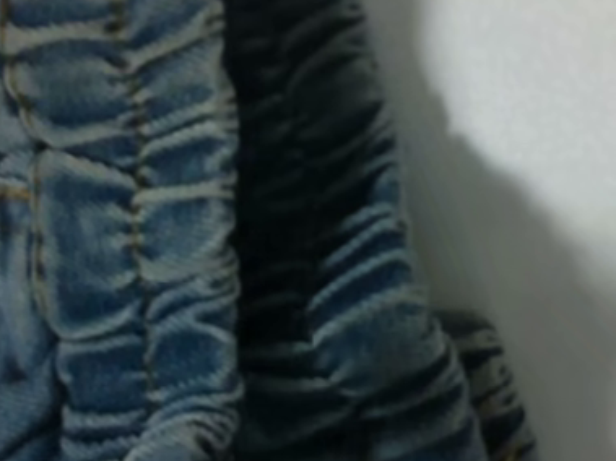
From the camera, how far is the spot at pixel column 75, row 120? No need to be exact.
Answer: 0.16 m.
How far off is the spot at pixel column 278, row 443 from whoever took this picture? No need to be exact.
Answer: 0.16 m.
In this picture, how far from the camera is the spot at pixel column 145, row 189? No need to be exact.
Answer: 0.16 m.
